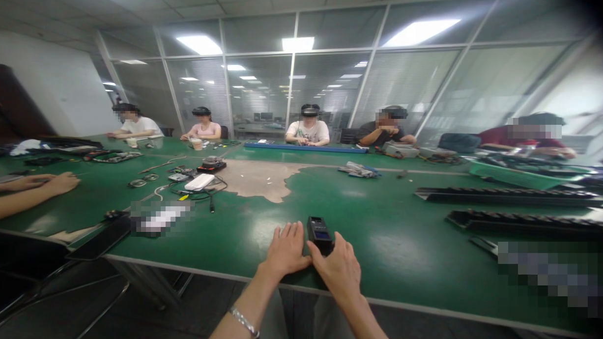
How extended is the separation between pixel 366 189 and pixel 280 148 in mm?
886

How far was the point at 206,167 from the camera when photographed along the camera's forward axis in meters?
0.77

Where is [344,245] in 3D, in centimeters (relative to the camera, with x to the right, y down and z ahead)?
(9.1, 23.0, 38.9)

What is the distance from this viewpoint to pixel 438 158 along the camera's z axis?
1.62 meters

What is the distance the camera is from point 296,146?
147.7 centimetres

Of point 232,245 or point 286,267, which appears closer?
point 286,267

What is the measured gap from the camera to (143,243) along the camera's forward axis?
0.33 metres

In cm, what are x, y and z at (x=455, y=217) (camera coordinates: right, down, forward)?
(53.6, 22.5, 70.3)

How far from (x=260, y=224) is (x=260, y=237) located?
0.06 m

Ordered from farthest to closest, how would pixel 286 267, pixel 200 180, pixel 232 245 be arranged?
pixel 200 180 > pixel 232 245 > pixel 286 267

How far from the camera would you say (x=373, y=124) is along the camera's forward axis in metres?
2.04

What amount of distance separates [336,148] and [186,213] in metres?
1.43

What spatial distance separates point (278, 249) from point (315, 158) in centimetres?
139.4

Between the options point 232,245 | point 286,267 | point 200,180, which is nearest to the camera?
point 286,267

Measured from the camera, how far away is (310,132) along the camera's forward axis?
1972 millimetres

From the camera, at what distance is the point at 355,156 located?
1.68 m

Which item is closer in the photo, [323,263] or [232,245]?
[323,263]

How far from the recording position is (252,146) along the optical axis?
1.43m

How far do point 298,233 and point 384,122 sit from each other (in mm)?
2099

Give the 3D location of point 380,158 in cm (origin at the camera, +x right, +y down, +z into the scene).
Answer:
(69.2, -13.9, 160.4)

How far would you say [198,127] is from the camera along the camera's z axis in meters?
2.08

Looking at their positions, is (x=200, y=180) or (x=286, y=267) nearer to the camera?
(x=286, y=267)

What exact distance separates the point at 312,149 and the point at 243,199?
1108 millimetres
